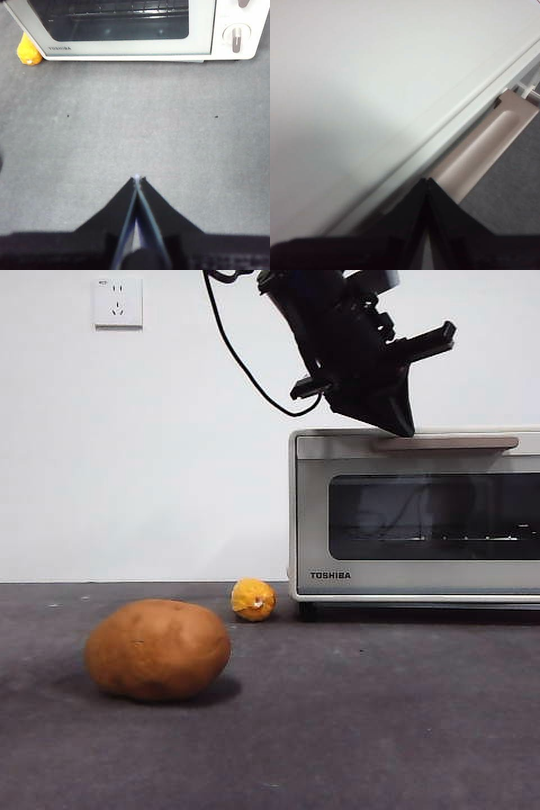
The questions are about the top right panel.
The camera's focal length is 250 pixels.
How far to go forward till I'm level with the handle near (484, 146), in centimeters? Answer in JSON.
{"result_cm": 3}

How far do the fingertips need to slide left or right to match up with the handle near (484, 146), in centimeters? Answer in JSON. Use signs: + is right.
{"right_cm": 3}

